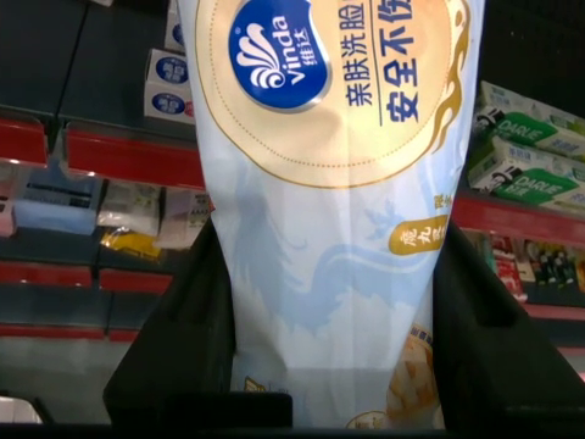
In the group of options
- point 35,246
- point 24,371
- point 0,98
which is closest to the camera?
point 0,98

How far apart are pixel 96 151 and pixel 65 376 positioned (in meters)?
0.92

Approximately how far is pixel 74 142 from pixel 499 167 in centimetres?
40.7

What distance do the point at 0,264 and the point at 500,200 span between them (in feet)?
2.45

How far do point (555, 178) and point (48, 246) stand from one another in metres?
0.75

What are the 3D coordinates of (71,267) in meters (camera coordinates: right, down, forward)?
(-0.377, 0.083, 0.677)

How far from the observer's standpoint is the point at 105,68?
13.91 inches

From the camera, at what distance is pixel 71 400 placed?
3.291 ft

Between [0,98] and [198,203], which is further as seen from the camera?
[198,203]

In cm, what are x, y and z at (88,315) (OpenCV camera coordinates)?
(-51.5, 24.2, 100.0)

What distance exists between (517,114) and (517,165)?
3.34 inches

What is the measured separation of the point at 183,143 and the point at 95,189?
0.43m

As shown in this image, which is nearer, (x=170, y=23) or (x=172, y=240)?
(x=170, y=23)

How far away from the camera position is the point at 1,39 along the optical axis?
0.33 m

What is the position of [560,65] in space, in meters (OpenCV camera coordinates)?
(0.429, -0.247, 0.636)

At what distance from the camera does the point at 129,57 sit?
0.37 m

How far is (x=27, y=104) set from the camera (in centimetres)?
31.6

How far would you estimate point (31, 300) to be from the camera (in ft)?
3.18

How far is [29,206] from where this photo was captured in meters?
0.65

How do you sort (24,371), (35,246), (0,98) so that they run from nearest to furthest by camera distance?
(0,98)
(35,246)
(24,371)

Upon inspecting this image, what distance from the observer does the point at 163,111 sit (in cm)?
33.6

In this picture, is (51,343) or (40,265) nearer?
(40,265)

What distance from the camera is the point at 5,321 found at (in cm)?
94.5
